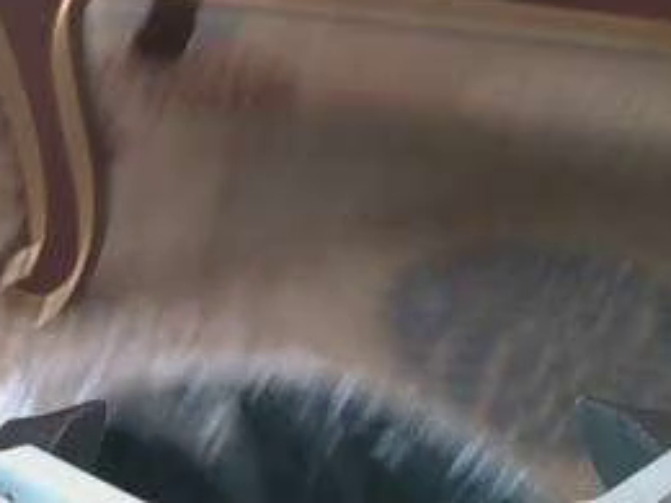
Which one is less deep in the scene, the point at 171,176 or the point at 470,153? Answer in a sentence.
Pretty sure it's the point at 171,176.

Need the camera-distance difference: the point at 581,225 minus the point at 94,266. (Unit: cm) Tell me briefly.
32.4 cm more distance.

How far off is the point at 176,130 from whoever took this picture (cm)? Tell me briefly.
Approximately 130.5 cm.

